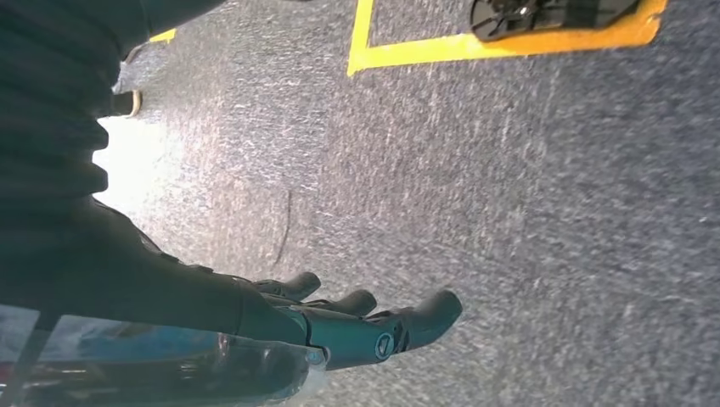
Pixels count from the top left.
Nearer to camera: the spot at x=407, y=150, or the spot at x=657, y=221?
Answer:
the spot at x=657, y=221
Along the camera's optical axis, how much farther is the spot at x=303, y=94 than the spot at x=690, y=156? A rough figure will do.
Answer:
approximately 46 cm
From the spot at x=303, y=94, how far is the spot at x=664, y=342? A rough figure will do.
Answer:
approximately 81 cm
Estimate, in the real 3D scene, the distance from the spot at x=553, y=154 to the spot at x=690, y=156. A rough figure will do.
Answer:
approximately 15 cm
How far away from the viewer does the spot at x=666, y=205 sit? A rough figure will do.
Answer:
approximately 45 cm
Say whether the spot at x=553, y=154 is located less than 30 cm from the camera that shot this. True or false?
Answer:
false
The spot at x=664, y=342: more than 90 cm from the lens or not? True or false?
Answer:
false
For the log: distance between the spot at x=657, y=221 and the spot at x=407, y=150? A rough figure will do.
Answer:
approximately 39 cm
